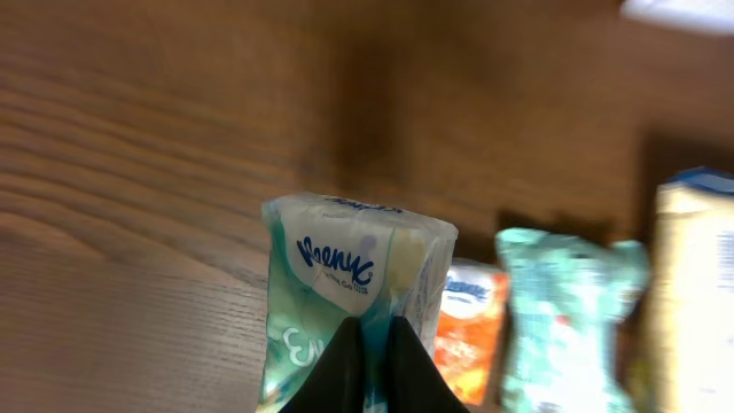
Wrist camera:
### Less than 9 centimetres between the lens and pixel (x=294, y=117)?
no

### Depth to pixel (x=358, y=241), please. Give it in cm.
9.2 centimetres

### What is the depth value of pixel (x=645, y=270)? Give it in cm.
19.6 centimetres

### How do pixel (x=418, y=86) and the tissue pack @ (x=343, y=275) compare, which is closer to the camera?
the tissue pack @ (x=343, y=275)

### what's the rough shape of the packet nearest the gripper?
roughly rectangular

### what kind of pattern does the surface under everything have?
wood grain

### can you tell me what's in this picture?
a dark gripper is at a pale green and white packet with blue lettering, with a few blurry colorful packets off to the right on a brown surface.

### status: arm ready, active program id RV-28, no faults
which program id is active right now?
RV-28

